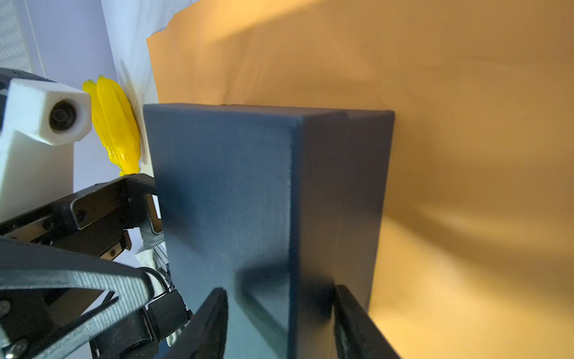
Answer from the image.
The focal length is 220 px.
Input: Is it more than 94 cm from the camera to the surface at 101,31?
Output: no
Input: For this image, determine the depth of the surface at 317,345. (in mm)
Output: approx. 92 mm
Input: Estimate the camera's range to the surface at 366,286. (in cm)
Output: approx. 12.8 cm
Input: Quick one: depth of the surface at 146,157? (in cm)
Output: approx. 44.4 cm
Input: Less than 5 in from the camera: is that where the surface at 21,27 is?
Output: no
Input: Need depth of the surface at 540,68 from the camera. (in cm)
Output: approx. 7.6 cm
